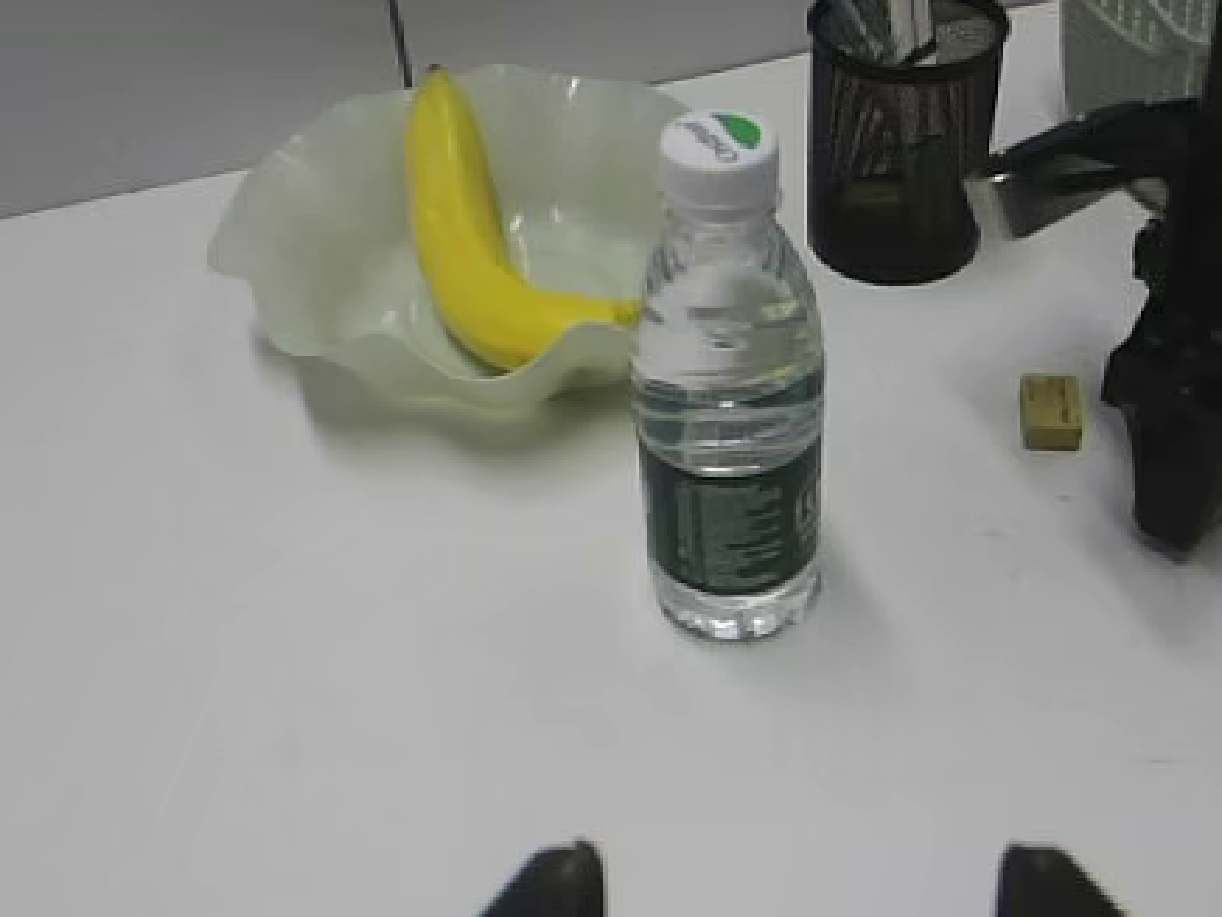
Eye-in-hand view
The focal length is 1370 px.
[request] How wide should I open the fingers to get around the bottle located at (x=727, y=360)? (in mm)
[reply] 53 millimetres
